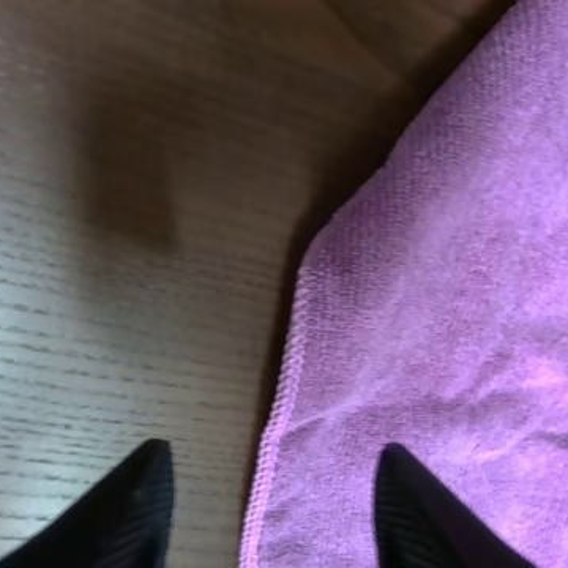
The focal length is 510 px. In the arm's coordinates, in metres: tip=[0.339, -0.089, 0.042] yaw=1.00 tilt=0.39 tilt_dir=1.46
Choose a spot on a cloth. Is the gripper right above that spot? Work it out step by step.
Cloth: at (530, 332)
Going straight down, the gripper lands at: (202, 354)
Error right in the picture ~ 0.117 m
Error up in the picture ~ -0.007 m, after correcting for the viewing angle (in raw pixels, the point is above the landing spot)
Picture right, in the arm's axes = (cos(yaw), sin(yaw)) = (cos(1.00), sin(1.00)) = (0.540, 0.841)
Picture up, in the arm's axes = (-sin(yaw), cos(yaw)) = (-0.841, 0.540)
Move = error right * picture right + error up * picture up = 0.117 * (0.540, 0.841) + (-0.007) * (-0.841, 0.540) = (0.069, 0.095) m
Goal = tip + move = (0.339, -0.089) + (0.069, 0.095) = (0.408, 0.006) m
Length of the move = sqrt(0.069**2 + 0.095**2) = 0.117 m
Lined up (within 0.02 m)? 0.117 >= 0.02, so no
